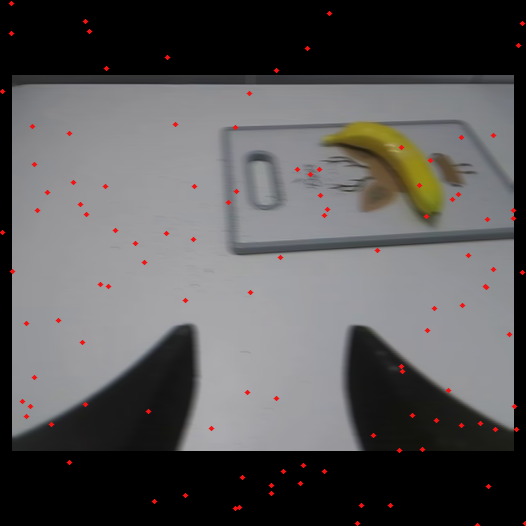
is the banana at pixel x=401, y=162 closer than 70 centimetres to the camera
yes
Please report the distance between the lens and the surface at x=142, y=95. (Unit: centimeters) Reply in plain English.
Somewhere near 61.4 centimetres.
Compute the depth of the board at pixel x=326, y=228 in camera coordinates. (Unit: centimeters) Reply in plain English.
Roughly 43.7 centimetres from the viewpoint.
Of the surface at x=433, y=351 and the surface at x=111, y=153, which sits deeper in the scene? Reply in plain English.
The surface at x=111, y=153.
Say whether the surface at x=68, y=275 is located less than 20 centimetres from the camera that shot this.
no
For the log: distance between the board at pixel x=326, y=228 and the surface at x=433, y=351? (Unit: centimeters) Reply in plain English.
I'd say 16.7 centimetres.
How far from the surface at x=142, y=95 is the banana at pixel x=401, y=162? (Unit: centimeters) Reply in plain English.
The distance is about 41.2 centimetres.
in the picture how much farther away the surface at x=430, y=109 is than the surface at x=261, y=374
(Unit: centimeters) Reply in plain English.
Something like 25.3 centimetres.
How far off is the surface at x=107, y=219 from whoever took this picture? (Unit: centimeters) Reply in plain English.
The surface at x=107, y=219 sits about 44.9 centimetres away.
